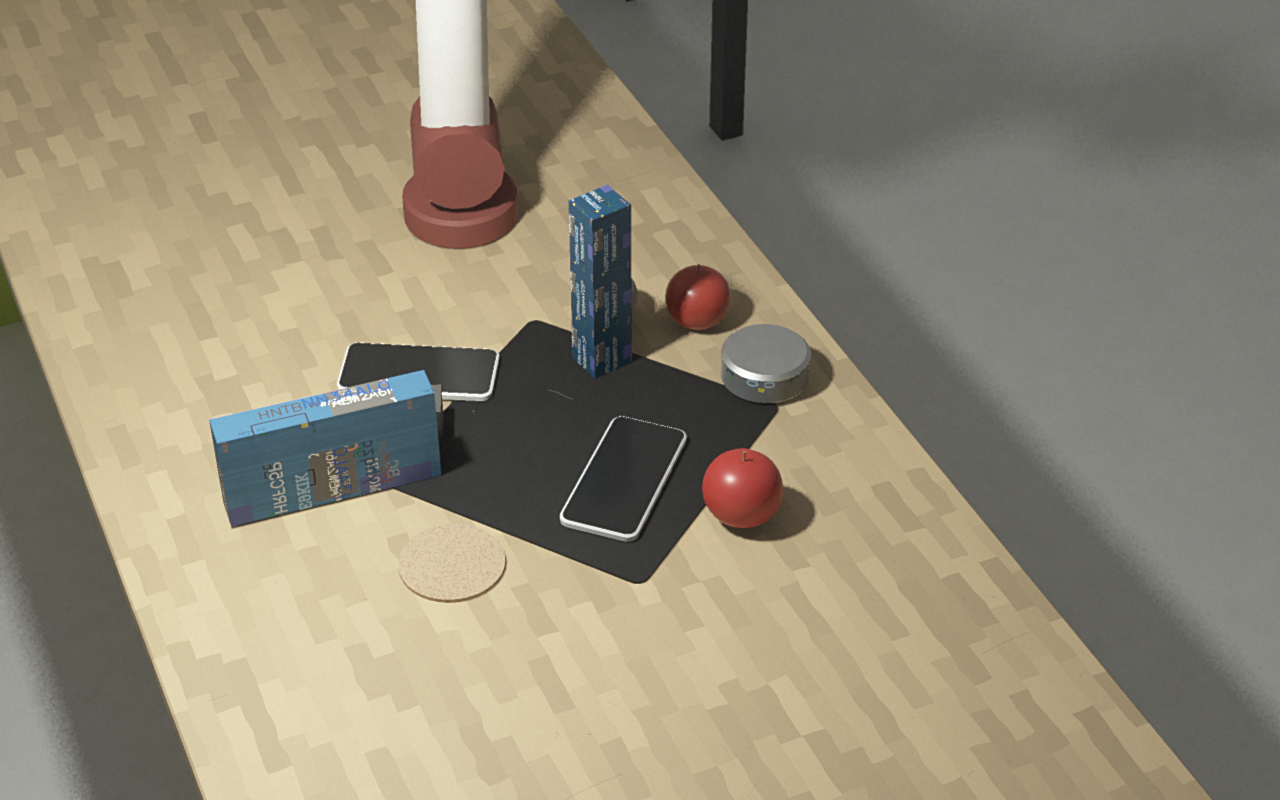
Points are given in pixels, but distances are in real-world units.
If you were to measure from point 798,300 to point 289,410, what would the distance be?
555 mm

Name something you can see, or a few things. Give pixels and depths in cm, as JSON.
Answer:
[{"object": "can", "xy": [765, 363], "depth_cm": 202.6}, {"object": "box", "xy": [326, 447], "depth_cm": 189.0}]

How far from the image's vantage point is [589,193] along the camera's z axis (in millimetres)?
1973

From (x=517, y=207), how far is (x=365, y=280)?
0.607 feet

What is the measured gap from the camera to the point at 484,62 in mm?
2131

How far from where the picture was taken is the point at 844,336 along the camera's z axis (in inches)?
123.44

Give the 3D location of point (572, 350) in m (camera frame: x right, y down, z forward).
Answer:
(-0.065, -0.048, 2.081)

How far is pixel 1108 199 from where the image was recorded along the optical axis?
3397 millimetres

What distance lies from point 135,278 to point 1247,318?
171.1 cm

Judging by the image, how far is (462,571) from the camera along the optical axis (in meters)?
1.864

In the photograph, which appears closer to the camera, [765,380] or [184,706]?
[184,706]

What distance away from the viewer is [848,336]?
3.135 m

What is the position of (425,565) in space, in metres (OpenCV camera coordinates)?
(-0.186, 0.143, 1.870)

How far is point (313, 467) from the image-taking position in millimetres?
1899

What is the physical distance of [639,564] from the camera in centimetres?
187.3

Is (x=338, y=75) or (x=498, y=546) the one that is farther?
(x=338, y=75)

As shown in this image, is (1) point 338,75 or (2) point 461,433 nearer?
(2) point 461,433

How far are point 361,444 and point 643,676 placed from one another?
336 millimetres
